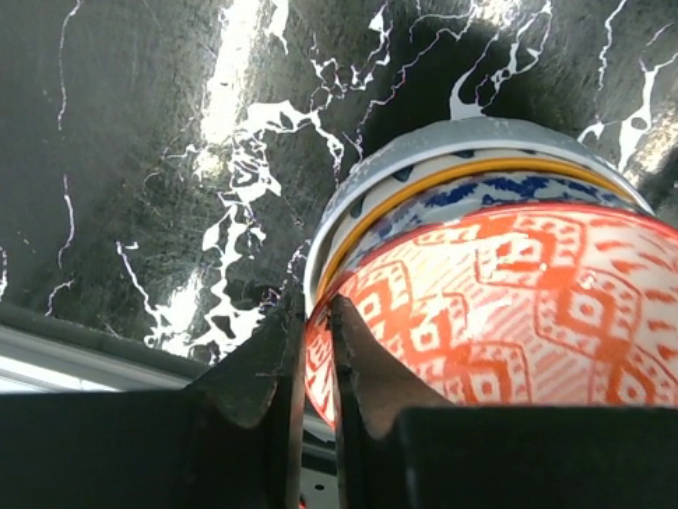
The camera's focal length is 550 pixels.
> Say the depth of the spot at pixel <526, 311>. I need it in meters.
0.172 meters from the camera.
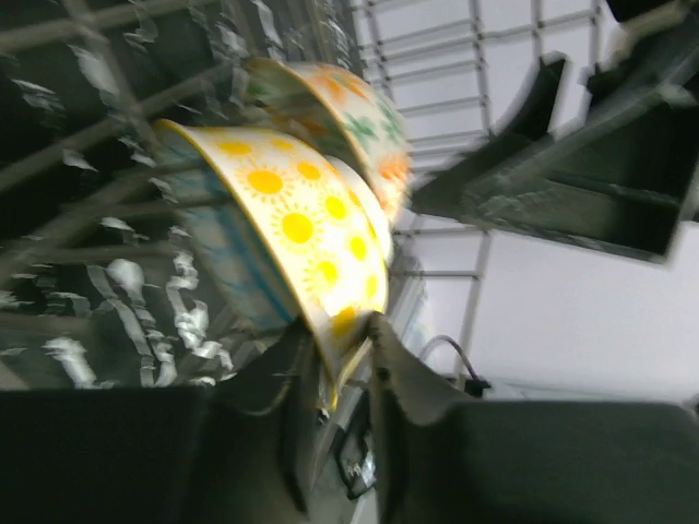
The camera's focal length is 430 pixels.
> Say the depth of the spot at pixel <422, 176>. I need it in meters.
0.688 meters from the camera.
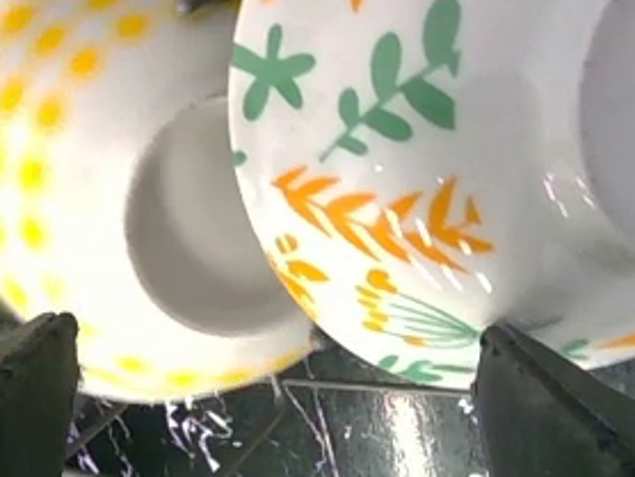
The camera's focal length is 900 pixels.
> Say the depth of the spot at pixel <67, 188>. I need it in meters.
0.183 meters from the camera.
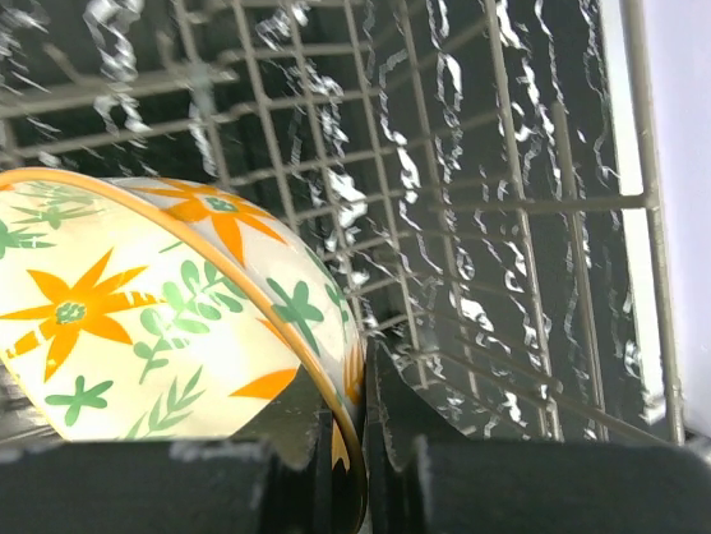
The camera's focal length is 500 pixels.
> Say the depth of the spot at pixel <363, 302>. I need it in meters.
0.389 meters from the camera.
